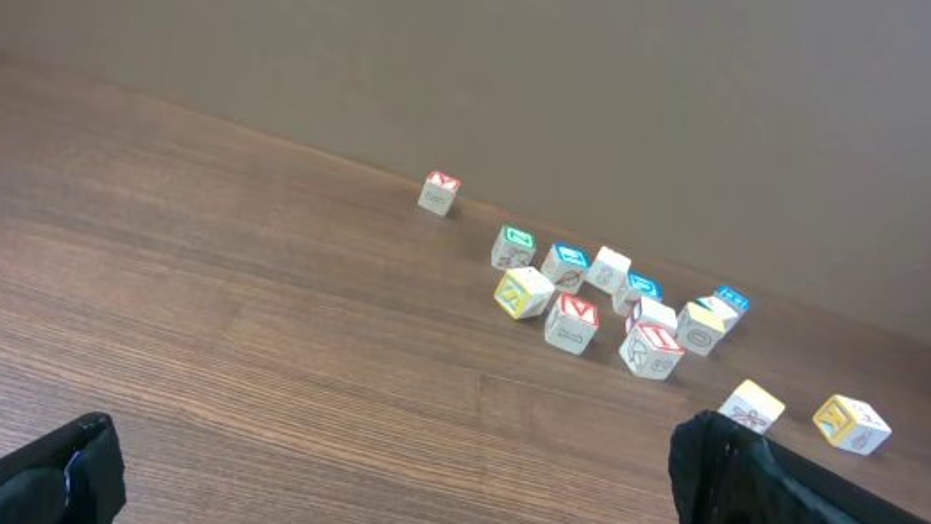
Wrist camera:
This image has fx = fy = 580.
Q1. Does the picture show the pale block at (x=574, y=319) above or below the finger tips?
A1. above

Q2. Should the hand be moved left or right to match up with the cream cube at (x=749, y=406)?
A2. right

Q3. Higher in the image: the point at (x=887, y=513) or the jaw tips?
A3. the jaw tips

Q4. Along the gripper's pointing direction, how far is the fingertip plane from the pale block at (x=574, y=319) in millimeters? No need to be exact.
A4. 292 millimeters

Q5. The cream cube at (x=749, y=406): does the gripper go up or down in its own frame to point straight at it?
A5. down

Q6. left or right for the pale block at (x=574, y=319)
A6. right

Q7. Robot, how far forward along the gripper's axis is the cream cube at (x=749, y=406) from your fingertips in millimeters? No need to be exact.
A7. 243 millimeters

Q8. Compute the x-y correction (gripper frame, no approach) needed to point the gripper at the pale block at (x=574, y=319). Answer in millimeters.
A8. 124 millimeters right, 173 millimeters down

